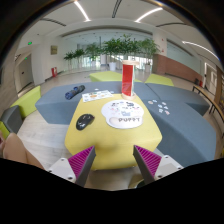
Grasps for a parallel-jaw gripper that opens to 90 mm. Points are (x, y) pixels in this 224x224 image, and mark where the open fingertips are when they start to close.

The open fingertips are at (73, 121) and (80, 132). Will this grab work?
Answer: No

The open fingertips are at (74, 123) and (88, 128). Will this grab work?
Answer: Yes

